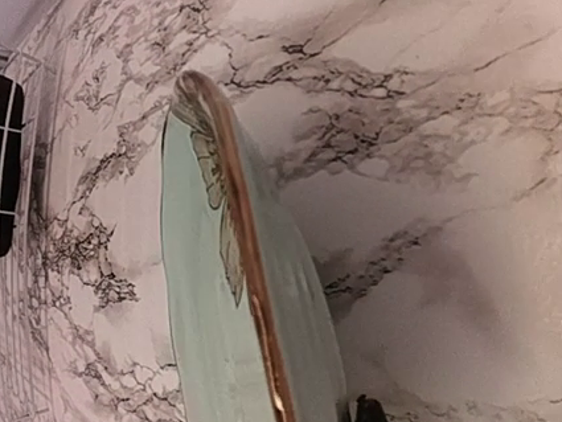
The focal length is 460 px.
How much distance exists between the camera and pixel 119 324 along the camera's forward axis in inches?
11.53

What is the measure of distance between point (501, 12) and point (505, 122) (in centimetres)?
4.0

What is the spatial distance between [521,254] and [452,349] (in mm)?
39

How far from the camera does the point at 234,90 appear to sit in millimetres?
225

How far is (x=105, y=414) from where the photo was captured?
1.016ft

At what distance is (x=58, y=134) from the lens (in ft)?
1.34

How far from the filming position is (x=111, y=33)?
34.5 cm

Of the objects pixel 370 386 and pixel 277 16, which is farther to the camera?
pixel 277 16

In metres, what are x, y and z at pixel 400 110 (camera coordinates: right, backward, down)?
(0.043, -0.160, -0.037)

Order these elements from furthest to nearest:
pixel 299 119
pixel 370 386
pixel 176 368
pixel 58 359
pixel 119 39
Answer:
pixel 58 359 → pixel 119 39 → pixel 176 368 → pixel 299 119 → pixel 370 386

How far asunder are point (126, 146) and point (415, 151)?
0.21 m

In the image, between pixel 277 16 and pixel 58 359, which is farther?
pixel 58 359

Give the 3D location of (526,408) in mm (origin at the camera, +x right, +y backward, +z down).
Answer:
(76, -120, 63)

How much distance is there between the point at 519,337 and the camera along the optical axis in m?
0.12

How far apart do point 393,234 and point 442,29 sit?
77 mm

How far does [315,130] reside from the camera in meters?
0.19

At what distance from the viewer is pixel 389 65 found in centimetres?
16.4

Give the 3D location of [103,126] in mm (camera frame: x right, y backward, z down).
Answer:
(-138, -333, -64)

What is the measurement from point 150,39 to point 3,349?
51.0 centimetres

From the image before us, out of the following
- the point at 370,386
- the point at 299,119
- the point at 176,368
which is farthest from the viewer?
the point at 176,368

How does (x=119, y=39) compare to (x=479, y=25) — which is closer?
(x=479, y=25)

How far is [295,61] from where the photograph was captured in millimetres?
198

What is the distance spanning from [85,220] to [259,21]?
0.22 metres
